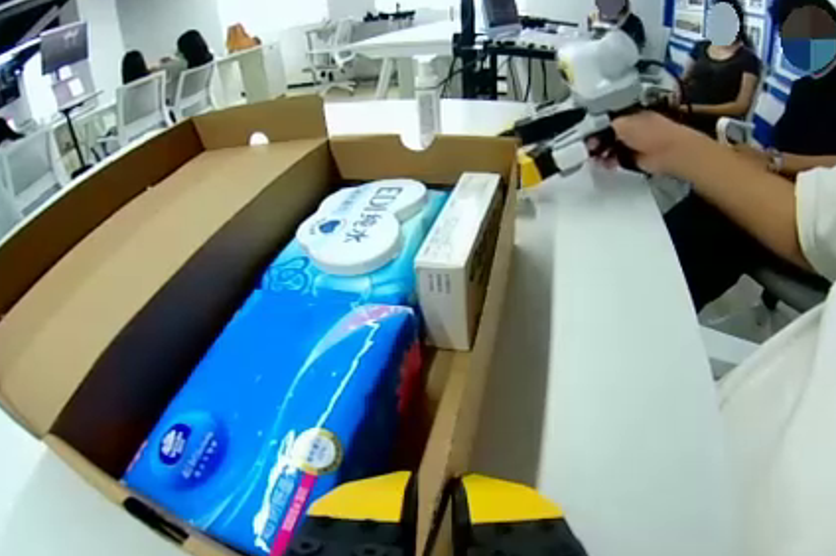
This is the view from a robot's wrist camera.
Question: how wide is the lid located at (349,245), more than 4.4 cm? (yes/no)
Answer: yes

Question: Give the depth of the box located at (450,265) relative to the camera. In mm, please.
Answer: 216 mm

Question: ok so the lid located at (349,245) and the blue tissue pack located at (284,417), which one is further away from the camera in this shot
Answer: the lid

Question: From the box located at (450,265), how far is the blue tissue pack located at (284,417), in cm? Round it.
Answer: 11 cm

